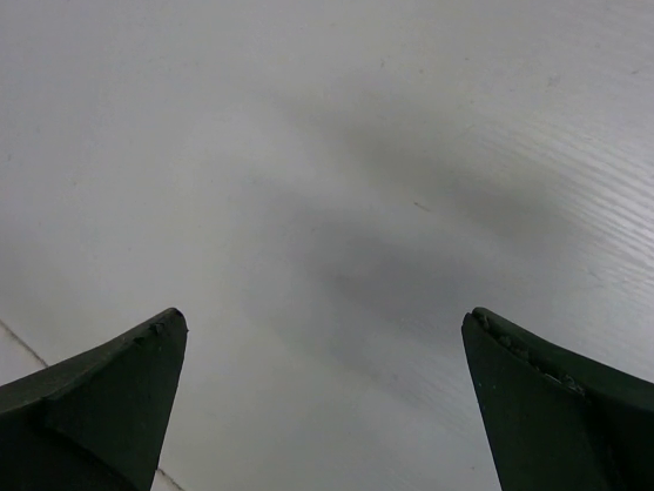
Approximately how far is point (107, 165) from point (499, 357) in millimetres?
323

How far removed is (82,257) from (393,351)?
26.1cm

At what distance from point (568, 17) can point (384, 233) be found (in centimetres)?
13.5

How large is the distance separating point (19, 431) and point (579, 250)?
0.222 m

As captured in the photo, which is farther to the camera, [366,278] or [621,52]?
[366,278]

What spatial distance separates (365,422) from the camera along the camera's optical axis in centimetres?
27.1

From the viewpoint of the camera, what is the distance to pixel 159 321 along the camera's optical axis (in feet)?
0.418

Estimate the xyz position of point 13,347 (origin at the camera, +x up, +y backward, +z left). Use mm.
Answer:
(-92, -416, 285)

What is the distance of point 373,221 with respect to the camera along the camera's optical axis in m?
0.259

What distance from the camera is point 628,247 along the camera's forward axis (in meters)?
0.206

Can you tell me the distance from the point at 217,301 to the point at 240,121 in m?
0.119

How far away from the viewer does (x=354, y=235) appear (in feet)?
0.868

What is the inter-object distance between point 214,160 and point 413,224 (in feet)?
0.458

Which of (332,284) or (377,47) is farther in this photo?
(332,284)

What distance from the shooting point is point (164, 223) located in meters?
0.326

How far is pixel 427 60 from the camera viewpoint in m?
0.238

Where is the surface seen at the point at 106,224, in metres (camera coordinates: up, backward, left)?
(0.016, -0.352, 0.169)

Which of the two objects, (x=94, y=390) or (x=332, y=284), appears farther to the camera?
(x=332, y=284)

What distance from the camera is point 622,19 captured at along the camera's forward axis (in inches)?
7.87

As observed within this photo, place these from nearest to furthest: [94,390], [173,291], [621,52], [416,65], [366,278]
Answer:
[94,390] → [621,52] → [416,65] → [366,278] → [173,291]

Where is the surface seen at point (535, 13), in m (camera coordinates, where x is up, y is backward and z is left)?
(0.109, -0.215, -0.098)

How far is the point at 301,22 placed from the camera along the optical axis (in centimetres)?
26.8

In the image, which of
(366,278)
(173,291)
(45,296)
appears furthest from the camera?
(45,296)
